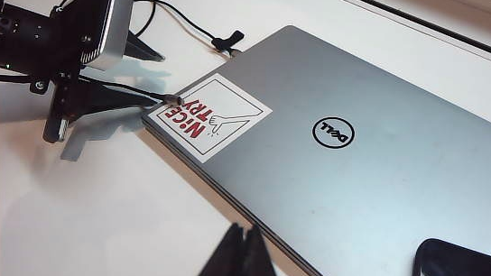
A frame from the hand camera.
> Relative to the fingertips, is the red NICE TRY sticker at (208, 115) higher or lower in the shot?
higher
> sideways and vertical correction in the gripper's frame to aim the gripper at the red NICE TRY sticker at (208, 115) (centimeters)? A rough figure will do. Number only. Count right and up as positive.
[-7, -16]
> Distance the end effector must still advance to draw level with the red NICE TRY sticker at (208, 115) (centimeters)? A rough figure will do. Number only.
27
